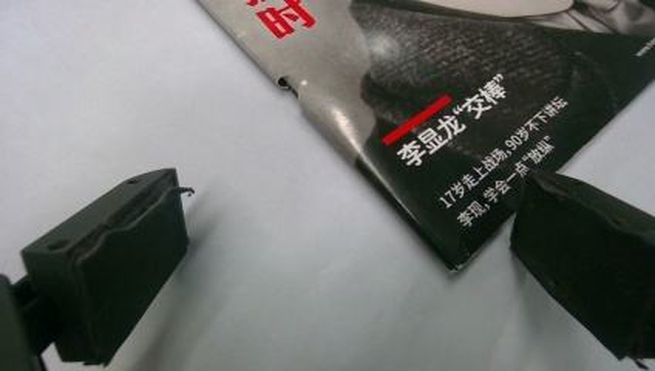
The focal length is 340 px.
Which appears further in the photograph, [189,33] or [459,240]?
[189,33]

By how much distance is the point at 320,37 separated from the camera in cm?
13.8

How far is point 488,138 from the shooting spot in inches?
4.79

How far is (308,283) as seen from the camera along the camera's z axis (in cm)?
11.0

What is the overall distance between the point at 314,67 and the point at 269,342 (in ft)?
0.328

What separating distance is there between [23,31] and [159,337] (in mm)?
144

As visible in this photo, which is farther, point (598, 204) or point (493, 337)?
point (493, 337)

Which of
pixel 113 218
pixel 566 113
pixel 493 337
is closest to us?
pixel 113 218

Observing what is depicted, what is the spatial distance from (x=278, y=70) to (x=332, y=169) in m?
0.045

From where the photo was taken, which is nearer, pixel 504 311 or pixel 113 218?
pixel 113 218

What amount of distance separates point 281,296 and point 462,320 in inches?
2.29

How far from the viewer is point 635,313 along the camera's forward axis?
6.2 cm

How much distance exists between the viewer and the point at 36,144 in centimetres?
12.6

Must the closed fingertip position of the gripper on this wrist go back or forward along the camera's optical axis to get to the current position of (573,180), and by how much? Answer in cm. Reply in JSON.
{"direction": "back", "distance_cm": 2.9}

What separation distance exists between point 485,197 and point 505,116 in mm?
35

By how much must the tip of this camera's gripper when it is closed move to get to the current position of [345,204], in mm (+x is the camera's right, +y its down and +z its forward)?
(-4, 5, 8)

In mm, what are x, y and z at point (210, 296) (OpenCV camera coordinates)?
(-38, 36, 108)

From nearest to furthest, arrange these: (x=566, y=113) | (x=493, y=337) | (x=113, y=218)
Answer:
(x=113, y=218), (x=493, y=337), (x=566, y=113)

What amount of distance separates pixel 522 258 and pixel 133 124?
5.59 inches

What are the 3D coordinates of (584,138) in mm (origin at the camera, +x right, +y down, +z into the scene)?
(95, -18, 123)

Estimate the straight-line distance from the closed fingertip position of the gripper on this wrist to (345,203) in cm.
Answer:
1.0

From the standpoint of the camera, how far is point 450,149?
12.0cm

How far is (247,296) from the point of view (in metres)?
0.108

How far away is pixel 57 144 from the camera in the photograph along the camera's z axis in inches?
5.00

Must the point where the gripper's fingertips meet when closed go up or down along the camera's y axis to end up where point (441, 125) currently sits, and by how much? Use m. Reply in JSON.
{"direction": "up", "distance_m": 0.024}

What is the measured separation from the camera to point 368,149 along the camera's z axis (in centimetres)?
11.9

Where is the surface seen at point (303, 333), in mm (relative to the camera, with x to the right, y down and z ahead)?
(-8, 46, 104)
